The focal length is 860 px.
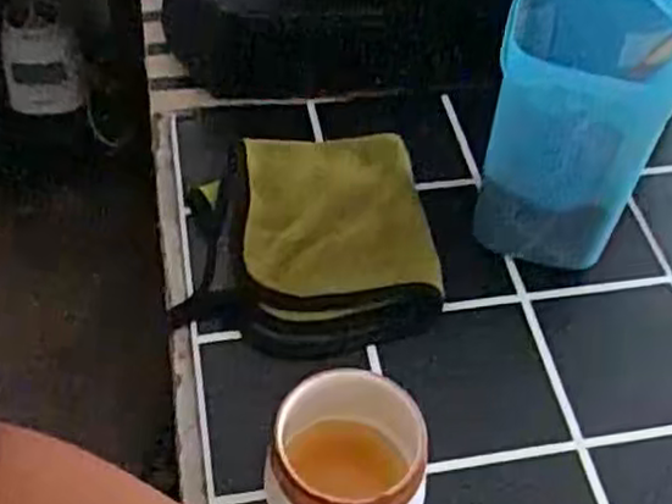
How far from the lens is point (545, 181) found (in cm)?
50.7

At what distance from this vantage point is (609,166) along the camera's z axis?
19.25 inches

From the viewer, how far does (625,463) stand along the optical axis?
0.46 metres

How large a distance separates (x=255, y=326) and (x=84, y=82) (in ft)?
4.68

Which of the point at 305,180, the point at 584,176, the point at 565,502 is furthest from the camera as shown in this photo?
the point at 305,180

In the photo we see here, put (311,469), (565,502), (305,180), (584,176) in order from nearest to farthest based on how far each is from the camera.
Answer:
1. (311,469)
2. (565,502)
3. (584,176)
4. (305,180)

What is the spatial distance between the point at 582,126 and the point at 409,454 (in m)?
0.21

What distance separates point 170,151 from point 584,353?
30.6 cm

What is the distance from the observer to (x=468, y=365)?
1.600 feet

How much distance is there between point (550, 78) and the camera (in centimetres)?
45.3

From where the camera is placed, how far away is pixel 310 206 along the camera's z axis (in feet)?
1.74

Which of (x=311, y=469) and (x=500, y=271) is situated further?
(x=500, y=271)

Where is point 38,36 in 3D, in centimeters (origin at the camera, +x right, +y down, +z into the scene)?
(-58.3, -42.3, 171.5)

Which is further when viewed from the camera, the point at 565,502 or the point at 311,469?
the point at 565,502

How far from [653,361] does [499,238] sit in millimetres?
119

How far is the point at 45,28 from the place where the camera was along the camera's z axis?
5.575ft

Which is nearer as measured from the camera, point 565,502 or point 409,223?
point 565,502

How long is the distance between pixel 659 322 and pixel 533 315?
0.08 metres

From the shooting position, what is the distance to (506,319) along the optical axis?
0.51 m

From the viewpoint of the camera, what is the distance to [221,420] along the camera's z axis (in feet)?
1.52

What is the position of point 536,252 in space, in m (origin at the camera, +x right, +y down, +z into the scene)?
(0.126, 0.000, 0.539)

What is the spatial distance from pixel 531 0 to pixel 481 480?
263 mm

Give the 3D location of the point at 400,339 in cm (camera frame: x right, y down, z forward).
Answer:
(3.7, 5.1, 49.5)
